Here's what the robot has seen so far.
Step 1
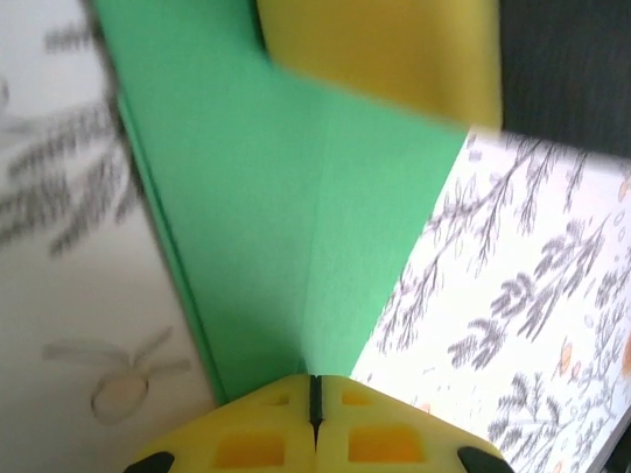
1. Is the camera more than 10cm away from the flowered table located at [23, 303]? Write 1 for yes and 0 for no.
0
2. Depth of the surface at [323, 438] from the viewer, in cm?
From the viewpoint of this photo, the surface at [323, 438] is 6.6cm away.
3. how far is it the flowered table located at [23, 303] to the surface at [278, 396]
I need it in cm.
The flowered table located at [23, 303] and the surface at [278, 396] sit about 4.4cm from each other.
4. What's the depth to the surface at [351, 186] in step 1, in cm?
Measured from the camera, the surface at [351, 186] in step 1 is 9.1cm away.
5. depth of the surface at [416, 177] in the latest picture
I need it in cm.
The surface at [416, 177] in the latest picture appears at a camera distance of 10.4cm.
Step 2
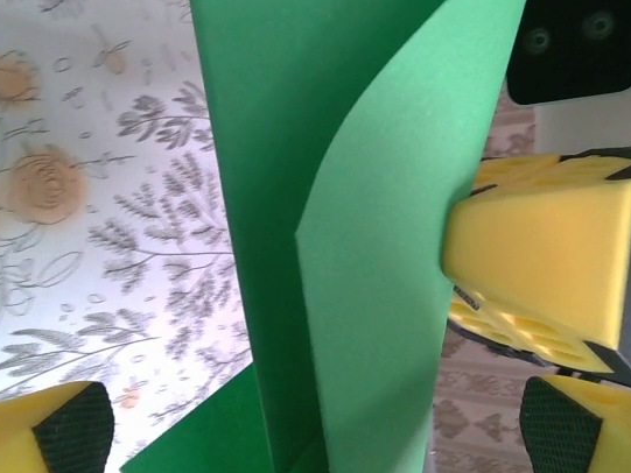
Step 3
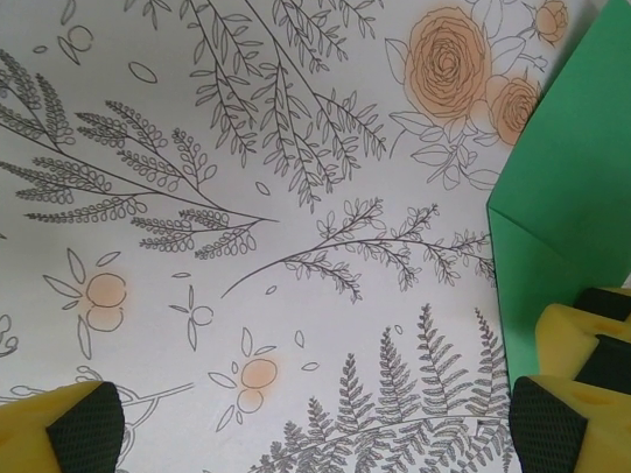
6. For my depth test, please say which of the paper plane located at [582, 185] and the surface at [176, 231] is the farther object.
In this photo, of the paper plane located at [582, 185] and the surface at [176, 231], the more distant one is the paper plane located at [582, 185].
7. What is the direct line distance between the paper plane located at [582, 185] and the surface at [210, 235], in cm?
Straight-line distance, the paper plane located at [582, 185] to the surface at [210, 235]: 16.8cm.
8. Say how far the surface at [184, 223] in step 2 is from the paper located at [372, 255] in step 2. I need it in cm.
The surface at [184, 223] in step 2 and the paper located at [372, 255] in step 2 sit about 17.7cm from each other.
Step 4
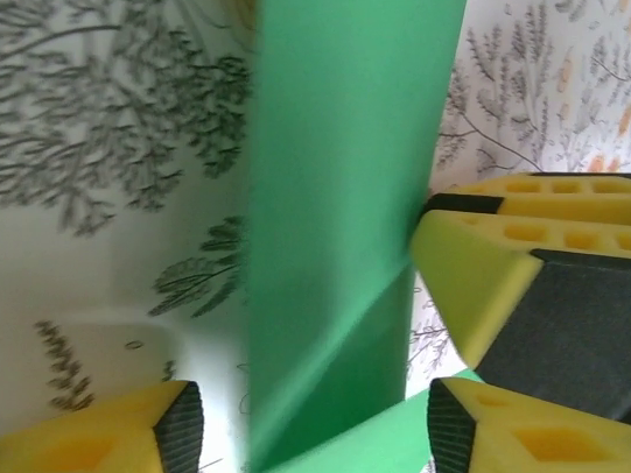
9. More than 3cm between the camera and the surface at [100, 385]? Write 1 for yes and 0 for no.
1
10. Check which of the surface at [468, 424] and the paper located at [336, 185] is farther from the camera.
Of the pair the surface at [468, 424] and the paper located at [336, 185], the one farther out is the paper located at [336, 185].
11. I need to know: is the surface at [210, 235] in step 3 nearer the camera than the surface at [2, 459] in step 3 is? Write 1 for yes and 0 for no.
0
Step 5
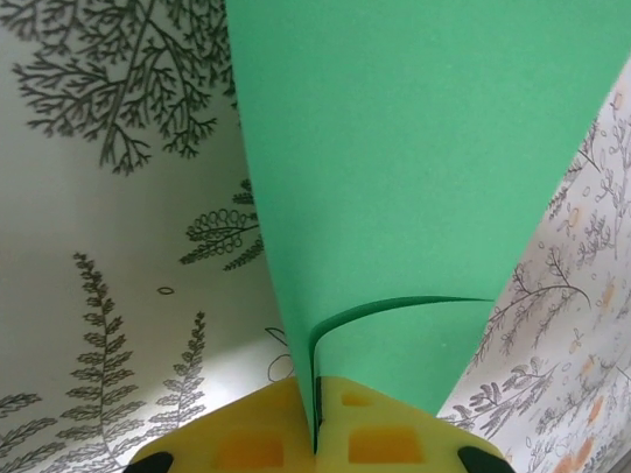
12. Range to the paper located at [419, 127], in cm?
The paper located at [419, 127] lies at roughly 10.1cm from the camera.
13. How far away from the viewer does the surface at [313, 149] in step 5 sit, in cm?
Looking through the camera, the surface at [313, 149] in step 5 is about 9.2cm away.
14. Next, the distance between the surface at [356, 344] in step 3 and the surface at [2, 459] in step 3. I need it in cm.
Between the surface at [356, 344] in step 3 and the surface at [2, 459] in step 3, the distance is 12.5cm.
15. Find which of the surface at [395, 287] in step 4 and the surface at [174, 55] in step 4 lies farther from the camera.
Of the surface at [395, 287] in step 4 and the surface at [174, 55] in step 4, the more remote from the camera is the surface at [395, 287] in step 4.
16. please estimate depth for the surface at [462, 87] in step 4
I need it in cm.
In camera coordinates, the surface at [462, 87] in step 4 has a depth of 14.5cm.
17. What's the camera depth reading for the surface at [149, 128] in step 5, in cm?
The range from the camera to the surface at [149, 128] in step 5 is 8.0cm.
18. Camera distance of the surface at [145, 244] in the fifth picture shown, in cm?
The distance between the lens and the surface at [145, 244] in the fifth picture shown is 8.5cm.
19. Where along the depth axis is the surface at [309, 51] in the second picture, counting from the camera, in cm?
From where the picture was taken, the surface at [309, 51] in the second picture is about 7.1cm away.
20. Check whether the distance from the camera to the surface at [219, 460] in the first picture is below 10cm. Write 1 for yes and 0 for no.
1
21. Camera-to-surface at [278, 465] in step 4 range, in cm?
The surface at [278, 465] in step 4 has a depth from the camera of 13.2cm.
